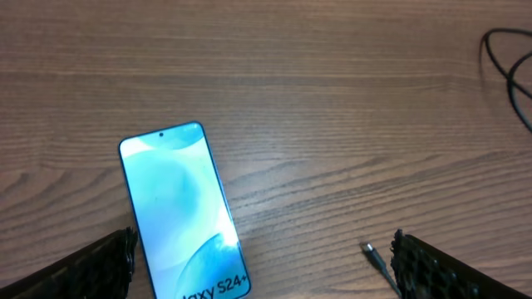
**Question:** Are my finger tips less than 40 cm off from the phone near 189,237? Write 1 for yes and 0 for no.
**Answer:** 1

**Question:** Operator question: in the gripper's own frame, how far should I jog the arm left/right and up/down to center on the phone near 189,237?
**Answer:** 6.4 cm left, then 9.2 cm down

